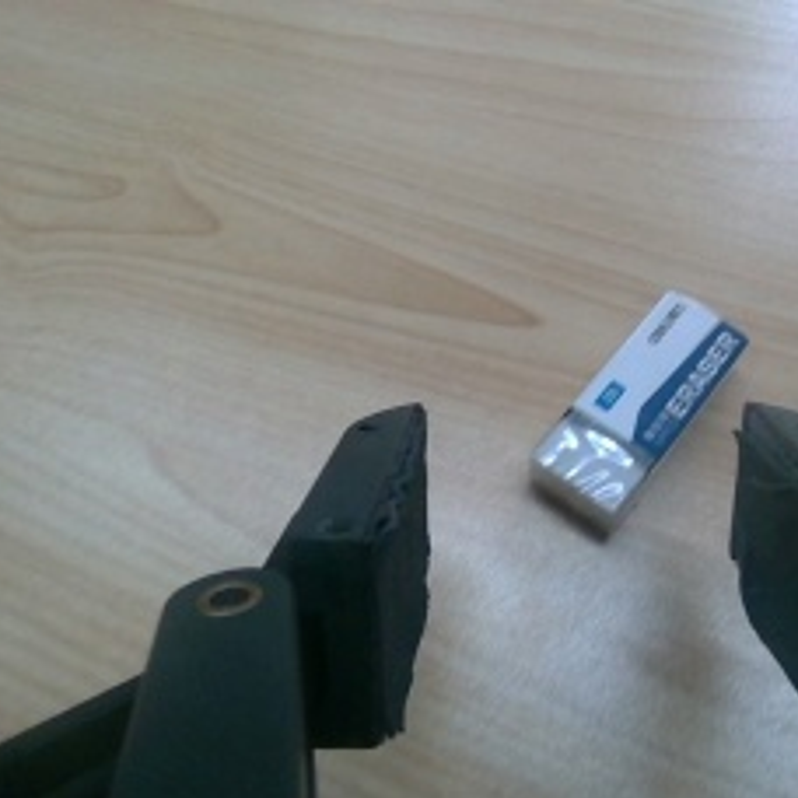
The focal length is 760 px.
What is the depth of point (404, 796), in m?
0.112
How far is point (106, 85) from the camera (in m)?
0.183
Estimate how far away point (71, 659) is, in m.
0.120
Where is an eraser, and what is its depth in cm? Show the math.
Position in the image: (638, 407)
Endpoints: (565, 503), (706, 307)
Size in the image = sqrt((706 - 565)**2 + (503 - 307)**2) = 241 px
True size ~ 4.4 cm
Distance = focal length * true size / size in the image = 760 * 4.4 / 241 = 13.9 cm
